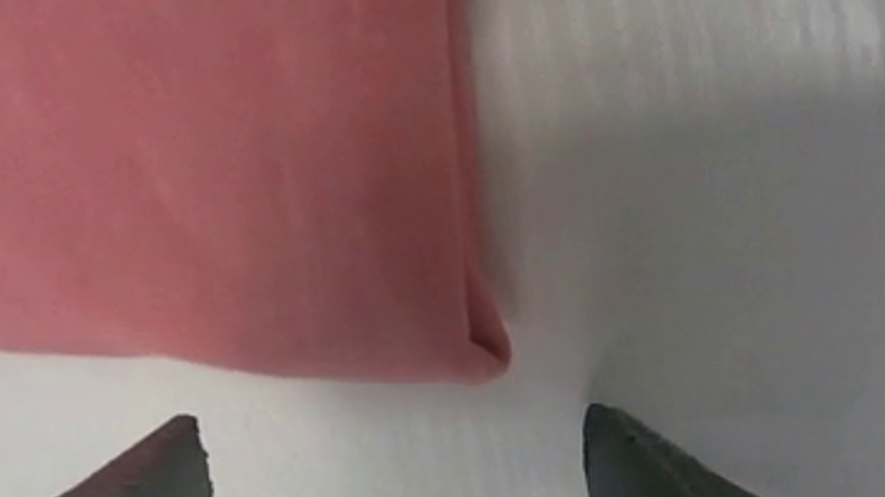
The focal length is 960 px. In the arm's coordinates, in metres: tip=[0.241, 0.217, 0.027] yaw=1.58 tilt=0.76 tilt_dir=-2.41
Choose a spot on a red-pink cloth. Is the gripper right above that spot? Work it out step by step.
Red-pink cloth: pixel (43, 33)
Going straight down, the gripper lands at: (448, 384)
Error right in the picture ≈ -0.090 m
Error up in the picture ≈ 0.055 m
Picture right, in the arm's axes = (cos(yaw), sin(yaw)) = (cos(1.58), sin(1.58)) = (-0.009, 1.000)
Picture up, in the arm's axes = (-sin(yaw), cos(yaw)) = (-1.000, -0.009)
Move = error right × picture right + error up × picture up = -0.090 × (-0.009, 1.000) + 0.055 × (-1.000, -0.009) = (-0.054, -0.090) m
Target = tip + move = (0.241, 0.217) + (-0.054, -0.090) = (0.187, 0.127) m
Length of the move = √((-0.054)² + (-0.090)²) = 0.105 m
Lined up (within 0.02 m)? 0.105 ≥ 0.02, so no
